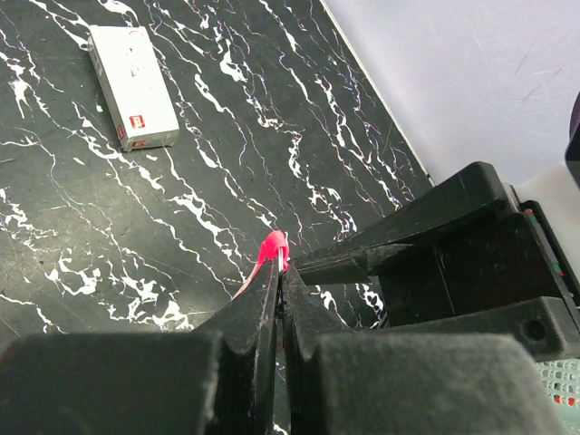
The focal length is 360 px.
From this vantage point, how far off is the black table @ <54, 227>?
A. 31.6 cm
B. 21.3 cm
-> A
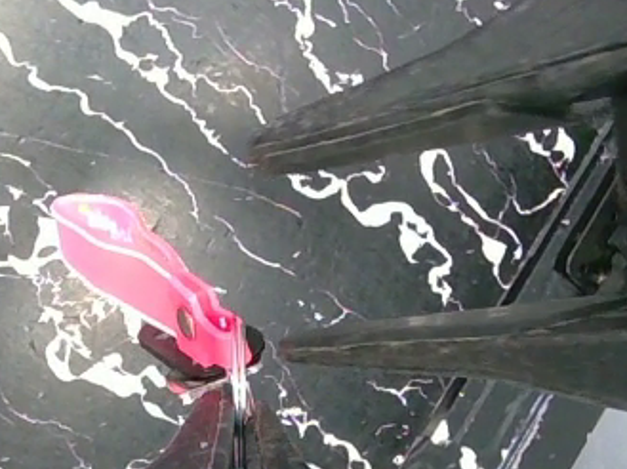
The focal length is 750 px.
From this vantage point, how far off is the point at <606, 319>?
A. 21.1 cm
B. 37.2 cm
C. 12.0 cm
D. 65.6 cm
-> C
